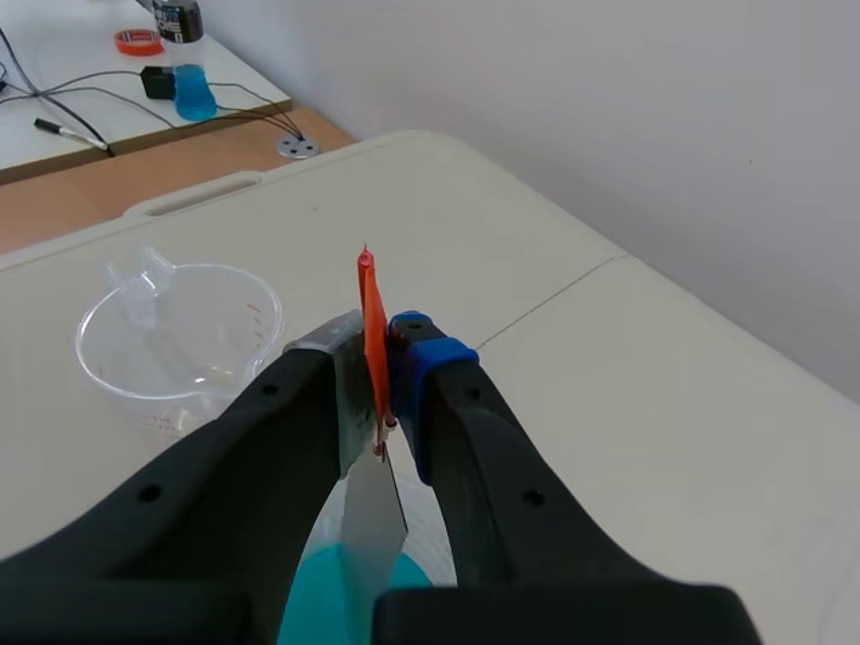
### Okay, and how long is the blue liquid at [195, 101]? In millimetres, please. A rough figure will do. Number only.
90

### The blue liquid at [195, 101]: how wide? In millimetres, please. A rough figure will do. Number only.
58

